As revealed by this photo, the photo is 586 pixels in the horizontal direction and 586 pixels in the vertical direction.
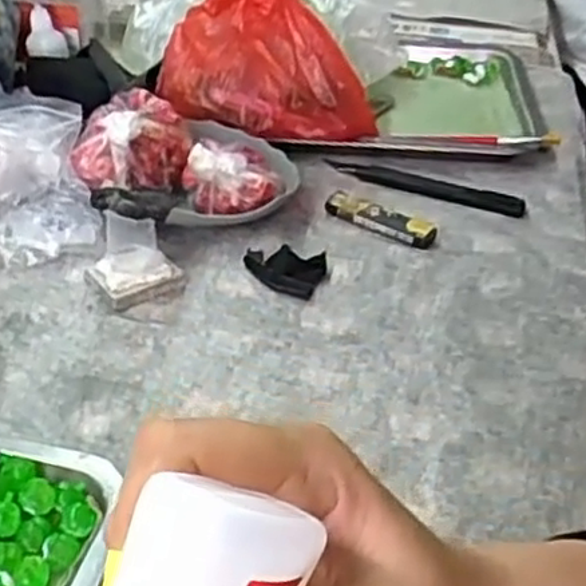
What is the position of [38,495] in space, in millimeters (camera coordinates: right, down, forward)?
(-112, 90, 367)

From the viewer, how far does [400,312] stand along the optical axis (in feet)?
1.717

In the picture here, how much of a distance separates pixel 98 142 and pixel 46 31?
16.0 centimetres

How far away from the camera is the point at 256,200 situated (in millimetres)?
584

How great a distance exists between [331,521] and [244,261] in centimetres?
36.4

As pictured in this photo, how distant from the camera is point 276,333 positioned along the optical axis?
0.503m

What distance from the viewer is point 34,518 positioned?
364mm

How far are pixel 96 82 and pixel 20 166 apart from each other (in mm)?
139

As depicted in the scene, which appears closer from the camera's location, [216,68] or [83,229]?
[83,229]

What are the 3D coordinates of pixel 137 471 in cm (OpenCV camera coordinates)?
(-3.4, 3.9, 18.1)

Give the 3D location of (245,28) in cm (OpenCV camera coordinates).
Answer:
(-3.6, -19.0, 63.5)

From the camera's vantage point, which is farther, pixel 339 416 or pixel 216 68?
pixel 216 68

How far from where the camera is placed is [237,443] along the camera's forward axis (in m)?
0.189

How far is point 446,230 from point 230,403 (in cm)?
21.8

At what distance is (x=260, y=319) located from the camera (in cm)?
51.6

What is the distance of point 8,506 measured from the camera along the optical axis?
14.14 inches

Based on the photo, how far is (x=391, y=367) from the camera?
483 millimetres

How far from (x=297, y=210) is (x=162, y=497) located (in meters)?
0.449

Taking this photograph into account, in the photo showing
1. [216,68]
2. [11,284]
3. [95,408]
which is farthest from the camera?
[216,68]

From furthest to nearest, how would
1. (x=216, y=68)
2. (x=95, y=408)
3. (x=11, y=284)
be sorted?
(x=216, y=68) → (x=11, y=284) → (x=95, y=408)

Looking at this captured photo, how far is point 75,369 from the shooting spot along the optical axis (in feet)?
1.538

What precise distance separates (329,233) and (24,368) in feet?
0.743
